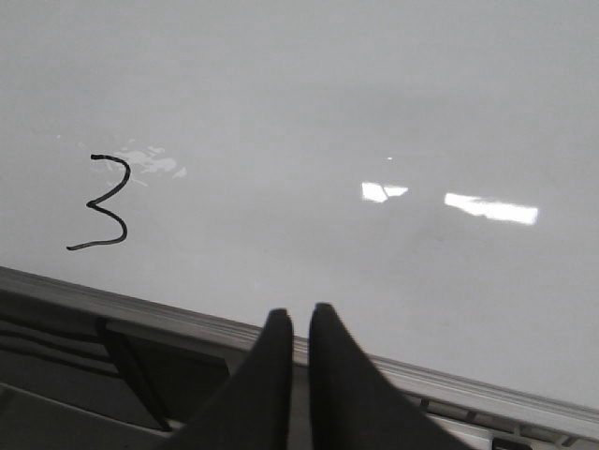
Estimate how far from the lens the point at (390, 335) is. Give it in inches. Round it. Tell me briefly.
Answer:
Around 12 inches.
Estimate how far from the lens the point at (402, 118) is. Give it in inches. Round it. Tell me briefly.
Answer:
Around 11 inches.
Estimate how far from the lens the point at (521, 67) is. Give it in inches. Round it. Tell me briefly.
Answer:
Around 10 inches.
Estimate how far from the lens the point at (550, 166) is. Give it in inches. Round it. Tell me briefly.
Answer:
Around 10 inches.
